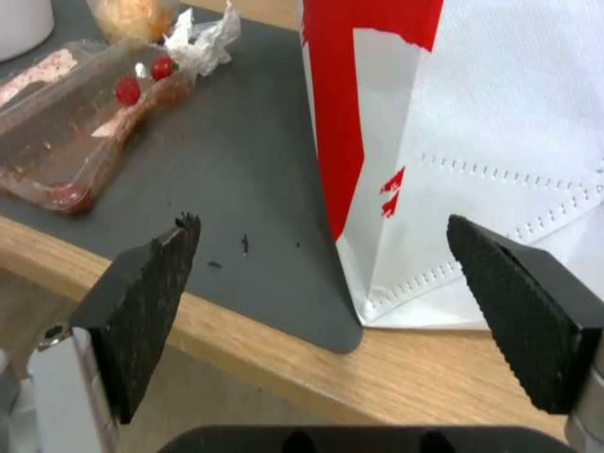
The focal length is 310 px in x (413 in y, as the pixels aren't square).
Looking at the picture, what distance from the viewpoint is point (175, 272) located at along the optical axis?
0.10 meters

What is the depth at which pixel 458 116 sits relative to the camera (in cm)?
13.0

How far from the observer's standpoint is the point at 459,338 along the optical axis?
0.656ft

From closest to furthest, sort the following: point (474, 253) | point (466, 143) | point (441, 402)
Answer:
point (474, 253)
point (466, 143)
point (441, 402)

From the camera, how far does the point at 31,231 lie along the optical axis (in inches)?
8.63

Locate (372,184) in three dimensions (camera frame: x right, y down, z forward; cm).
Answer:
(3.6, -1.7, 15.9)

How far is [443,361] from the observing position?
191 mm

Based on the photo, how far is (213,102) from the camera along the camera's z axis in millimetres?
341

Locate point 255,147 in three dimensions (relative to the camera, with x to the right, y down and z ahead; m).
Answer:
(-0.047, -0.059, 0.301)

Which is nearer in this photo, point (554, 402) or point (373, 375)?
point (554, 402)

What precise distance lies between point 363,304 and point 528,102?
0.12 m

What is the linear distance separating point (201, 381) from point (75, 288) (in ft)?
2.98

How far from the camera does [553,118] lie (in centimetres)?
12.6

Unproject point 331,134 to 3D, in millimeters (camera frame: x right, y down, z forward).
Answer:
(17, -41, 182)

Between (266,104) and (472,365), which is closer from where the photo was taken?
(472,365)

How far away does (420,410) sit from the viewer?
174 millimetres

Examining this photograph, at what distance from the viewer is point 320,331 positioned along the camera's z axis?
196mm

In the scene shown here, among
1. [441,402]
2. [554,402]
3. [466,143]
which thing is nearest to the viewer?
[554,402]

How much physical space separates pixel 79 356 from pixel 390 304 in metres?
0.16

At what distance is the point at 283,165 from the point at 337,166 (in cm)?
11.4

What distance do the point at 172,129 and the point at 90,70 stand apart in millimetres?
98

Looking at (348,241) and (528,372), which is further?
(348,241)
